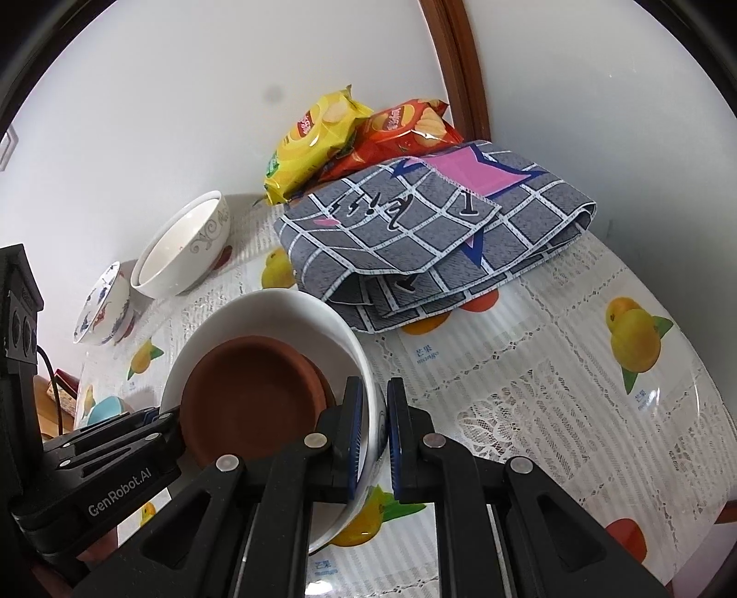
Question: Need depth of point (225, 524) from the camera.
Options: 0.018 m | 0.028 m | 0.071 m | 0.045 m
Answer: 0.045 m

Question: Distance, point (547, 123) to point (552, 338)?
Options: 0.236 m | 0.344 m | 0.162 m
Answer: 0.344 m

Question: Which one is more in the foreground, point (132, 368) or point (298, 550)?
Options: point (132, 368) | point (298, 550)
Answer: point (298, 550)

